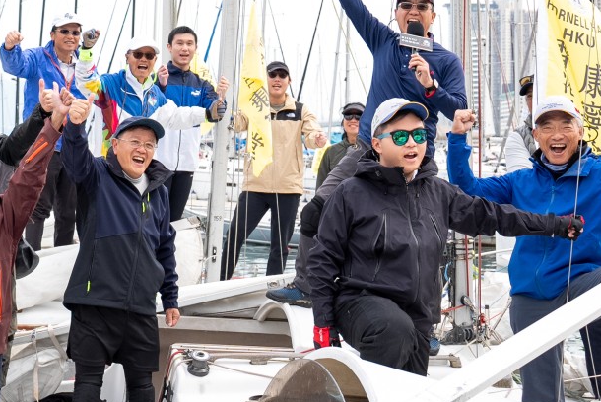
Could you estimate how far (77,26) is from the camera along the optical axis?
6711 mm

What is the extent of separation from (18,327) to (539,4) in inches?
142

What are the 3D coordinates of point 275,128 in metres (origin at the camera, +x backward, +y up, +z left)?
(-8.23, 0.66, 0.23)

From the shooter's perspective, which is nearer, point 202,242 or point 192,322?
point 192,322

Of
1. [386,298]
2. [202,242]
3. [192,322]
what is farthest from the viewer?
[202,242]

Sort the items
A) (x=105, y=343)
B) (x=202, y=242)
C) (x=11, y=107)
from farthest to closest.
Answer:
(x=11, y=107), (x=202, y=242), (x=105, y=343)

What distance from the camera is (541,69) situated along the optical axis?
156 inches

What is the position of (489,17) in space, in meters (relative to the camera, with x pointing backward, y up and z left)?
(-11.11, 2.23, -2.29)

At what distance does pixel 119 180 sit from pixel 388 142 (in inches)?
58.8

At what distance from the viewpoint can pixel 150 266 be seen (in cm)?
456

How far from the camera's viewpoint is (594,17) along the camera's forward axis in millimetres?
4210

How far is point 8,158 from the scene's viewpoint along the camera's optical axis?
16.1 ft

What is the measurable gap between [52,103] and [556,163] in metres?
2.46

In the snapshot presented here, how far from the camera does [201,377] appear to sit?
4488 millimetres

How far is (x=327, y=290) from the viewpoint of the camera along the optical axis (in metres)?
3.75

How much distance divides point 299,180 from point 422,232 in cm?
436

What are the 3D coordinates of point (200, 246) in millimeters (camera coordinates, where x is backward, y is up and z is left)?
(-7400, -377, 823)

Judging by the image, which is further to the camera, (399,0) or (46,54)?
(46,54)

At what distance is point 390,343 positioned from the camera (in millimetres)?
3524

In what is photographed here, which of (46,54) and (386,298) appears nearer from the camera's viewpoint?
(386,298)

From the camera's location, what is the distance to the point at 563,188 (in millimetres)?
4257

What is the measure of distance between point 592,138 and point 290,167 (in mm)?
4108

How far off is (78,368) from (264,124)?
10.3 feet
